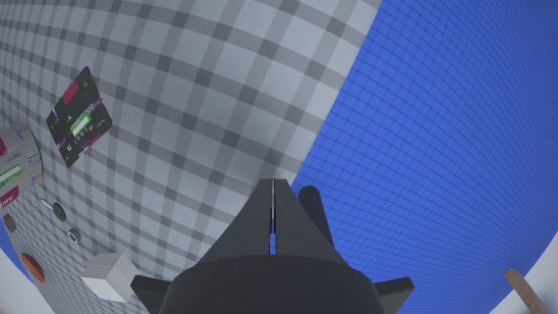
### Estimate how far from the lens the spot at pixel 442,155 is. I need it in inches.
33

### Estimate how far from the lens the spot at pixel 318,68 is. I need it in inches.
5

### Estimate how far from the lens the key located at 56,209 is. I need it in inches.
6

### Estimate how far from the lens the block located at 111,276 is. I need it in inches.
6

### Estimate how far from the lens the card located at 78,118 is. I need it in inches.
5

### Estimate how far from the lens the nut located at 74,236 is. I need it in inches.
6

